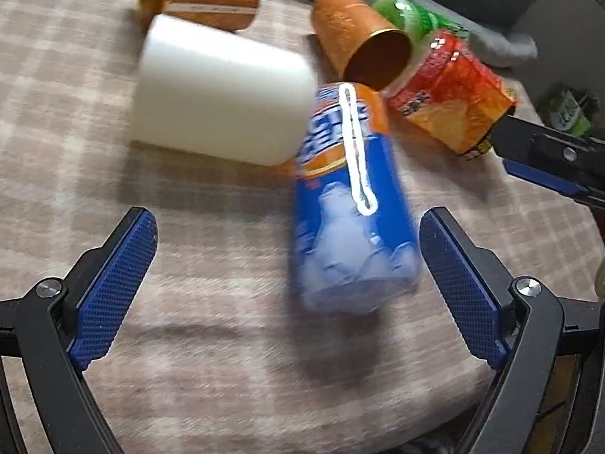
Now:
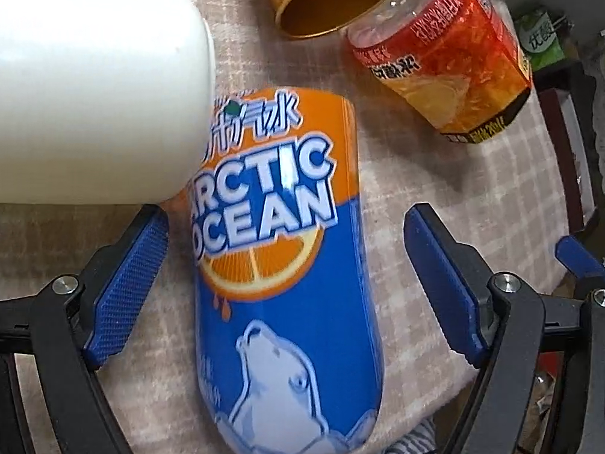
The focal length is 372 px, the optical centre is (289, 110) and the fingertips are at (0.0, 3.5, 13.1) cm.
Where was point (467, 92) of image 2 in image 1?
[466, 112]
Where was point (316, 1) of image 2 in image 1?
[365, 73]
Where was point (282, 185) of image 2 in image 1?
[343, 119]
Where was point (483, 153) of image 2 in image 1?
[504, 179]
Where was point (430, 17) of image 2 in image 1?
[430, 64]
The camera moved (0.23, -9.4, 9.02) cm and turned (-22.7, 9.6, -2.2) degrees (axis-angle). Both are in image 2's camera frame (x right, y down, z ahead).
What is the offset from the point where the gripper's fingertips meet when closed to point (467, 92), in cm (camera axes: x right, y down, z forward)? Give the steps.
Match in image 1: (466, 112)
Lens distortion: large, but it has little effect on this depth
Corrected for the turn = (466, 112) rotated by (22.7, -9.6, 2.2) degrees = (407, -33)
Shift in y = -33 - 92 = -125 px
Pixels from centre = -33 - 110 = -143 px
Depth = (focal length * move down - pixels from centre * move ahead) / shift = (372 * (-9.4) - (-143) * 9.02) / (-125) = (-3496.8 - (-1289.86)) / (-125) = -2206.94 / (-125) = 17.7 cm
Right of the camera ~ 9.3 cm
Down from the camera ~ -0.9 cm
Offset = (right, down, depth) - fingertips = (9.3, -0.9, 17.7) - (0.0, 3.5, 13.1) = (9.3, -4.4, 4.6) cm
Between the fingers? no
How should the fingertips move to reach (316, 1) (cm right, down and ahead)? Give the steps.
Match in image 1: (365, 73)
Lens distortion: small
Corrected for the turn = (365, 73) rotated by (22.7, -9.6, 2.2) degrees = (311, -86)
Shift in y = -86 - 1 = -87 px
Pixels from centre = -86 - 110 = -196 px
Depth = (focal length * move down - pixels from centre * move ahead) / shift = (372 * (-9.4) - (-196) * 9.02) / (-87) = (-3496.8 - (-1767.92)) / (-87) = -1728.88 / (-87) = 19.9 cm
Right of the camera ~ 1.5 cm
Down from the camera ~ -6.0 cm
Offset = (right, down, depth) - fingertips = (1.5, -6.0, 19.9) - (0.0, 3.5, 13.1) = (1.5, -9.5, 6.8) cm
Between the fingers? no
